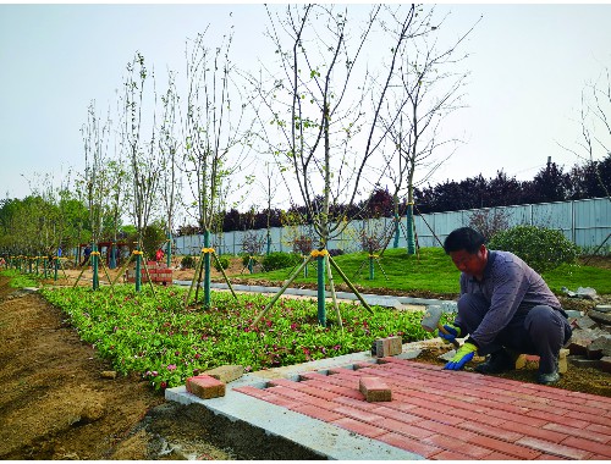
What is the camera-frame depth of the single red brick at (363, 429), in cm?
276.0
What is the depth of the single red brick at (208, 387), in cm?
345.7
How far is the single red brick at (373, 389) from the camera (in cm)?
324.8
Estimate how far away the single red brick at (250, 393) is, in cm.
356.4
